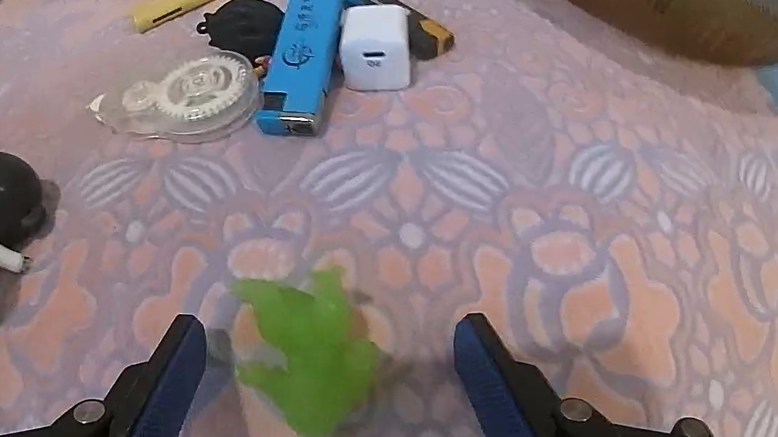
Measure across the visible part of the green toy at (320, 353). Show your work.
Actual size ≈ 4.1 cm
Endpoints: (234, 365), (377, 346)
Apparent size = sqrt((377 - 234)^2 + (365 - 346)^2) = 144 px
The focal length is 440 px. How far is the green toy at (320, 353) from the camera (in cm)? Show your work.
Depth = focal length * actual size / apparent size = 440 * 4.1 / 144 = 12.5 cm
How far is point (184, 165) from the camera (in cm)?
16.8
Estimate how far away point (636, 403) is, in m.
0.095
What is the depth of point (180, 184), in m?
0.163
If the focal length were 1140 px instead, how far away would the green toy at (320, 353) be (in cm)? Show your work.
Depth = focal length * actual size / apparent size = 1140 * 4.1 / 144 = 32.5 cm
